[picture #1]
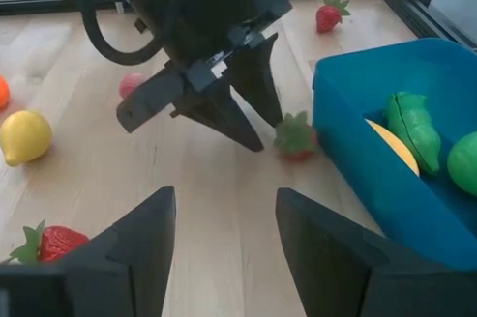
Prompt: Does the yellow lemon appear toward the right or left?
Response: Left.

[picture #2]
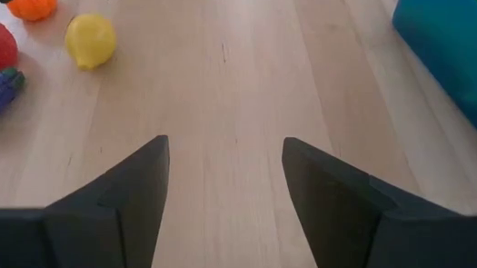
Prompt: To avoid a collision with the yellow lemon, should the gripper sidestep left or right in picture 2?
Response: Right.

